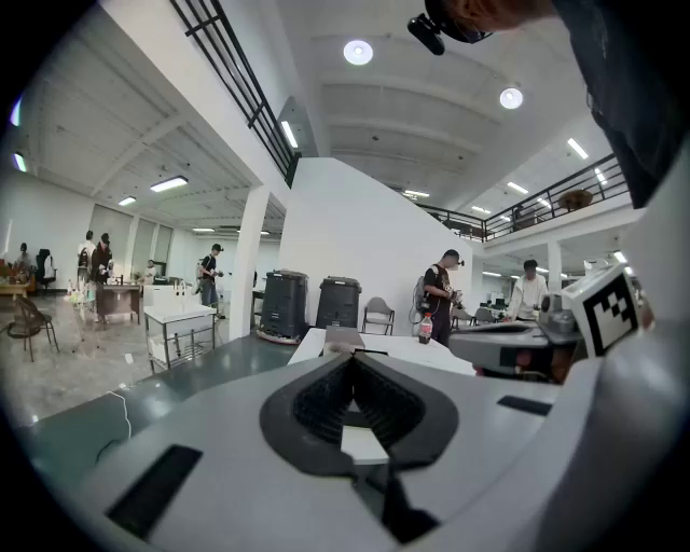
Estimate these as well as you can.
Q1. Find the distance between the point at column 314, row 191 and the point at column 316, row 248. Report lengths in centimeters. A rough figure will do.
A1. 122 cm

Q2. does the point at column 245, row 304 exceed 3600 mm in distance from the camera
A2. nope

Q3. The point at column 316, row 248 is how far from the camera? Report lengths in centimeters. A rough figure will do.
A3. 298 cm

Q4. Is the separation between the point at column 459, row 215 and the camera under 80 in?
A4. nope

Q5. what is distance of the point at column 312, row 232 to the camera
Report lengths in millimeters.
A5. 3003 mm

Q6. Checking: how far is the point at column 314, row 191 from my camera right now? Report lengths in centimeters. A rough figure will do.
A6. 306 cm

